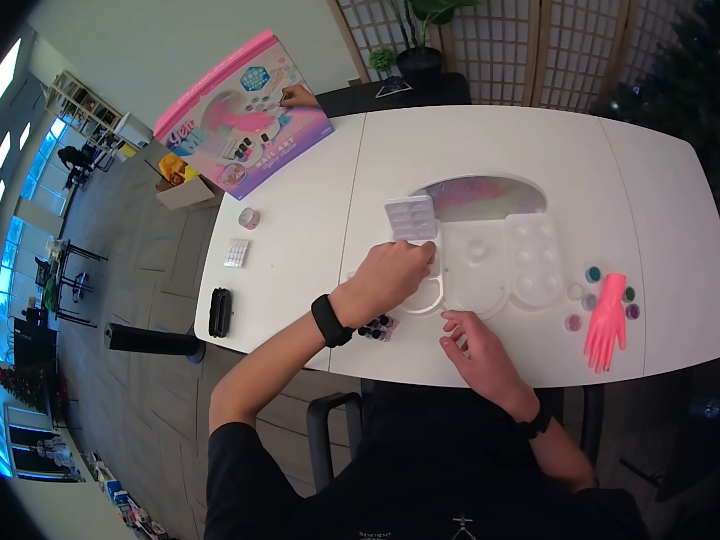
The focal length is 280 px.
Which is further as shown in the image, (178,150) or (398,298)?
(178,150)

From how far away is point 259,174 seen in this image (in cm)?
65.4

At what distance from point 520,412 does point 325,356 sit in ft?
1.120

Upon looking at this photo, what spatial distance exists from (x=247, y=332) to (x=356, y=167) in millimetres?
436

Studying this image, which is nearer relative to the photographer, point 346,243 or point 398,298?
point 398,298

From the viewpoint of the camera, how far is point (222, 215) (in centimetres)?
70.3

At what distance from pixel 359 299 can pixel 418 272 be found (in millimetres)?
89

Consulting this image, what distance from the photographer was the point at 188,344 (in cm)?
159.9

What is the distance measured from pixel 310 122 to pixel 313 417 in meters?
0.646

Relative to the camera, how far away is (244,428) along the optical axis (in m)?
0.279

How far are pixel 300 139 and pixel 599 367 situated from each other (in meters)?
0.796

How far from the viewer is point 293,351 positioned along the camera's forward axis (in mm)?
313

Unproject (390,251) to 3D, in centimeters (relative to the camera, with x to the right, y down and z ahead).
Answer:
(3.9, -2.4, 36.3)

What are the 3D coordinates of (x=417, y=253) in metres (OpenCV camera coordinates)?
(0.074, -0.021, 0.358)

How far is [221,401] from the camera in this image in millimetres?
305

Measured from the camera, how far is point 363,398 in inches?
26.63

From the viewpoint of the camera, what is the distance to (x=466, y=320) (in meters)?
0.357

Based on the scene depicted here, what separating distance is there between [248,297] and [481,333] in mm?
483

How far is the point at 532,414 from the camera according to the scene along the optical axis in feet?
0.969

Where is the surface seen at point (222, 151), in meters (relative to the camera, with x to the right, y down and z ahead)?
(-0.314, -0.263, 0.538)
